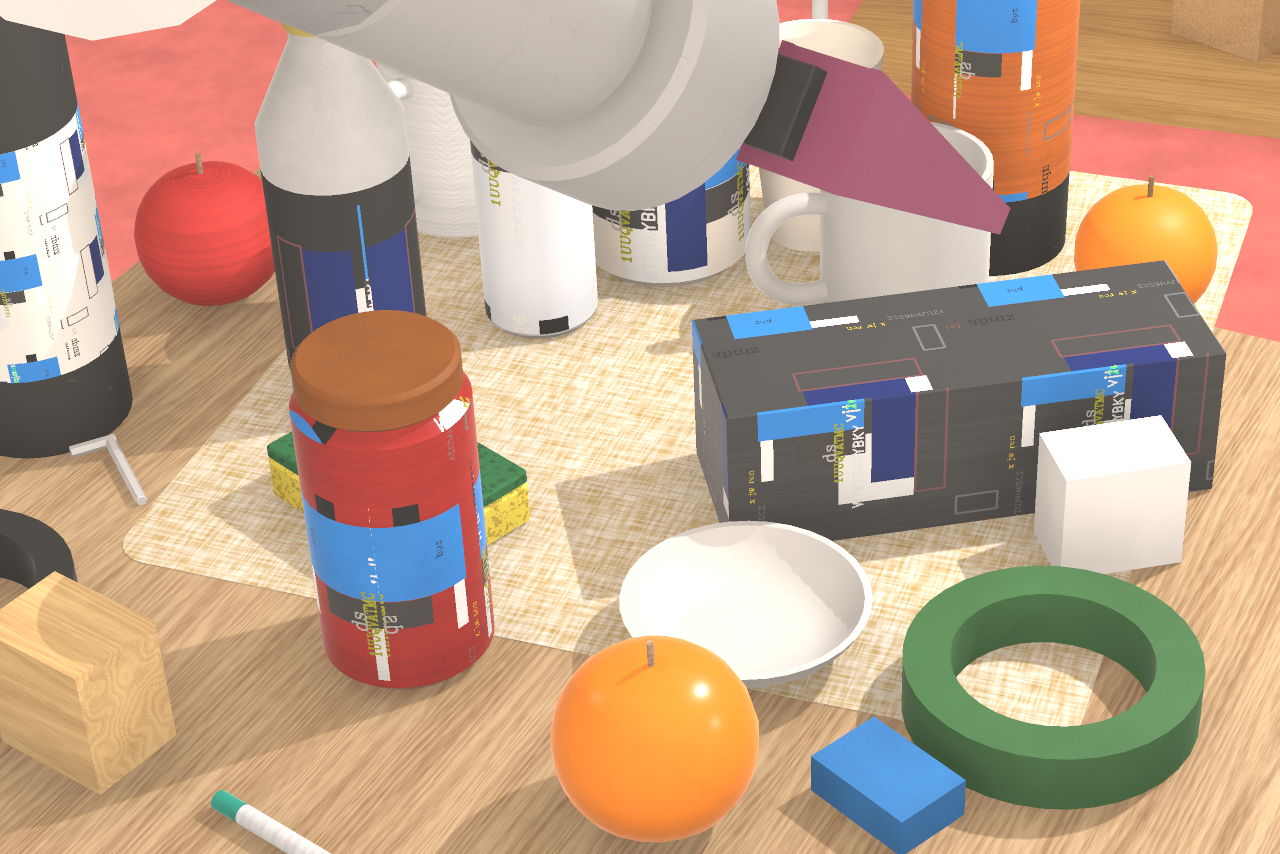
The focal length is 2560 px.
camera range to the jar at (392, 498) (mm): 928
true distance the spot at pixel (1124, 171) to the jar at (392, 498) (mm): 1762
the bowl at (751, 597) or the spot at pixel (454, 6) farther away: bowl at (751, 597)
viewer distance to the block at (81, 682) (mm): 917
